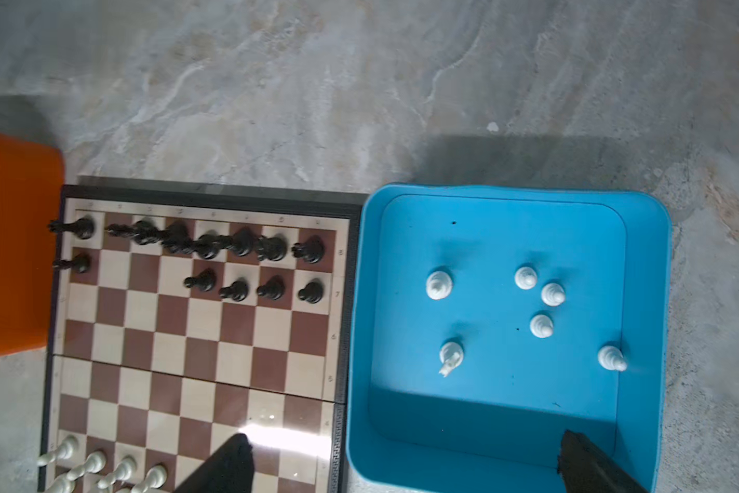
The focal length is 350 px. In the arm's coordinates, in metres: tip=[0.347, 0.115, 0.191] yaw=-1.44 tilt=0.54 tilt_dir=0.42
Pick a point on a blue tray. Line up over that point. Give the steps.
Blue tray: pixel (461, 435)
Going straight down, the gripper lands at: (439, 333)
Gap right in the image ≈ 0.017 m
Gap up in the image ≈ -0.073 m
Image right, in the arm's axes = (cos(yaw), sin(yaw)) = (cos(-1.44), sin(-1.44)) = (0.130, -0.991)
Image up, in the arm's axes = (-sin(yaw), cos(yaw)) = (0.991, 0.130)
Move = gap right × image right + gap up × image up = 0.017 × (0.130, -0.991) + (-0.073) × (0.991, 0.130) = (-0.070, -0.026) m
Goal = tip + move = (0.347, 0.115) + (-0.070, -0.026) = (0.277, 0.089) m
Distance to move = √((-0.070)² + (-0.026)²) = 0.075 m
Lined up to begin with (within 0.02 m)? 0.075 ≥ 0.02, so no
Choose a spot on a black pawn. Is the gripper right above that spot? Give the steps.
Black pawn: pixel (271, 290)
Going straight down, the gripper lands at: (439, 333)
Gap right in the image ≈ -0.128 m
Gap up in the image ≈ 0.031 m
Image right, in the arm's axes = (cos(yaw), sin(yaw)) = (cos(-1.44), sin(-1.44)) = (0.130, -0.991)
Image up, in the arm's axes = (-sin(yaw), cos(yaw)) = (0.991, 0.130)
Move = gap right × image right + gap up × image up = -0.128 × (0.130, -0.991) + 0.031 × (0.991, 0.130) = (0.014, 0.131) m
Goal = tip + move = (0.347, 0.115) + (0.014, 0.131) = (0.361, 0.246) m
Distance to move = √(0.014² + 0.131²) = 0.132 m
Lined up (within 0.02 m)? 0.132 ≥ 0.02, so no
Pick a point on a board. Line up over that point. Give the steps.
Board: pixel (177, 368)
Going straight down, the gripper lands at: (439, 333)
Gap right in the image ≈ -0.220 m
Gap up in the image ≈ -0.033 m
Image right, in the arm's axes = (cos(yaw), sin(yaw)) = (cos(-1.44), sin(-1.44)) = (0.130, -0.991)
Image up, in the arm's axes = (-sin(yaw), cos(yaw)) = (0.991, 0.130)
Move = gap right × image right + gap up × image up = -0.220 × (0.130, -0.991) + (-0.033) × (0.991, 0.130) = (-0.061, 0.214) m
Goal = tip + move = (0.347, 0.115) + (-0.061, 0.214) = (0.286, 0.329) m
Distance to move = √((-0.061)² + 0.214²) = 0.223 m
Lined up to begin with (within 0.02 m)? 0.223 ≥ 0.02, so no
